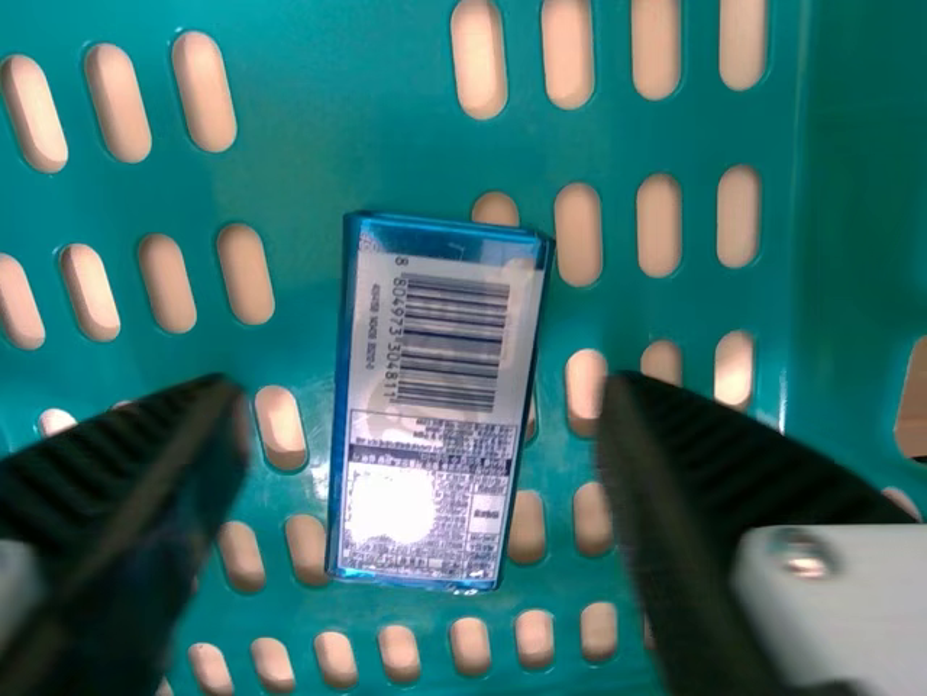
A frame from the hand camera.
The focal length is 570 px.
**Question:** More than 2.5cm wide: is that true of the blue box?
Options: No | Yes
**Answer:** Yes

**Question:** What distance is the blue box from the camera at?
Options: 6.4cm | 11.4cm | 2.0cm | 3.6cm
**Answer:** 11.4cm

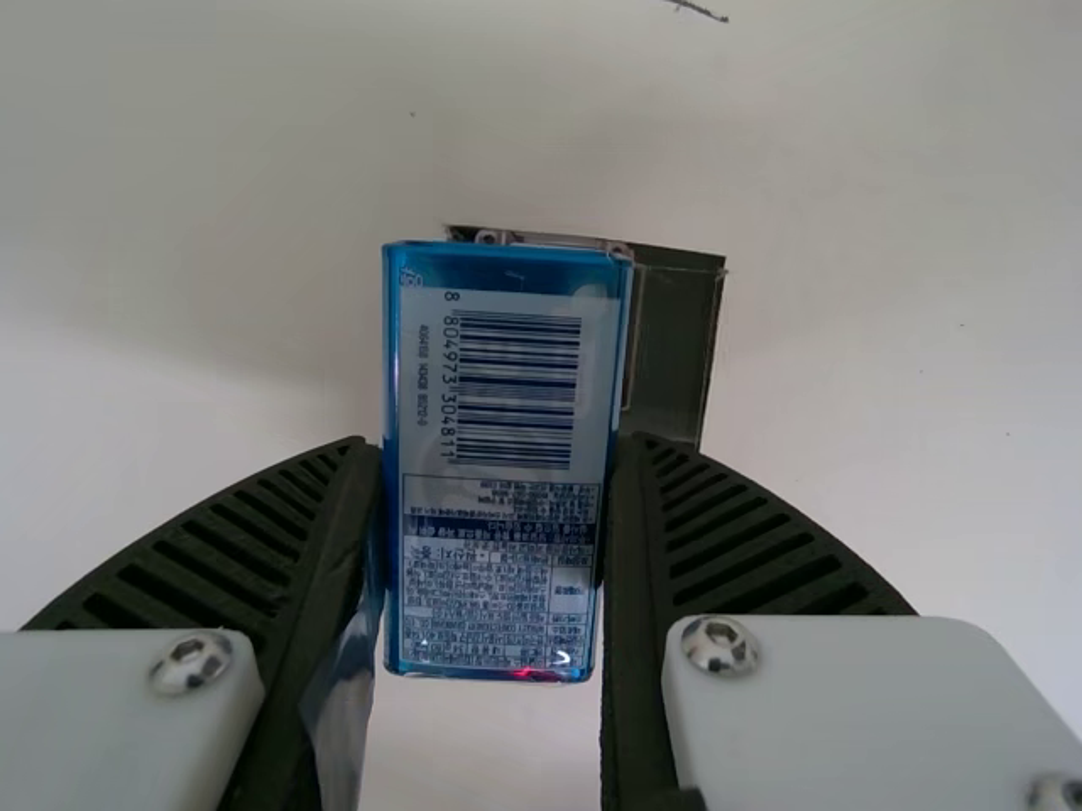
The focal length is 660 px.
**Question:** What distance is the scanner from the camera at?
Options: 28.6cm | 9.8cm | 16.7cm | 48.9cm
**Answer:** 16.7cm

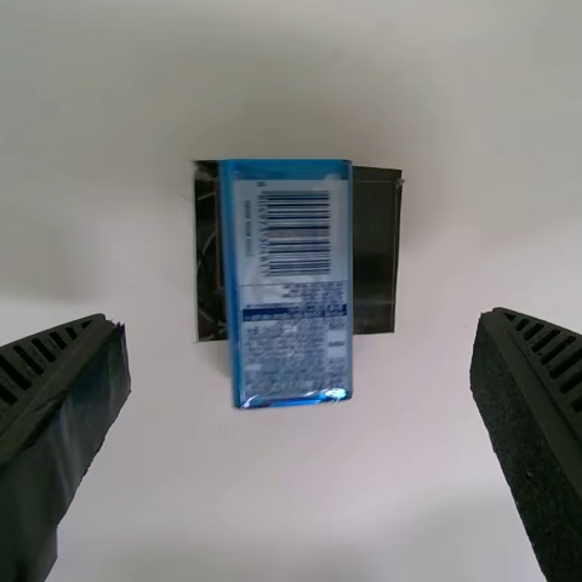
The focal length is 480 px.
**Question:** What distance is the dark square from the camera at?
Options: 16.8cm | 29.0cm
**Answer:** 16.8cm

